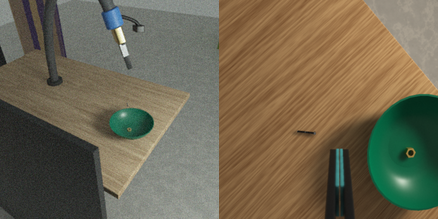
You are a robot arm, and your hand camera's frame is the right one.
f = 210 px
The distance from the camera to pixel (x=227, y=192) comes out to 33.6 cm.
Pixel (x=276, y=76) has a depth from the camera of 33.9 cm.
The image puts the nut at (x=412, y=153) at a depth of 36.9 cm.
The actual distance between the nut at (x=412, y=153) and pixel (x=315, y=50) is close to 24.5 cm.
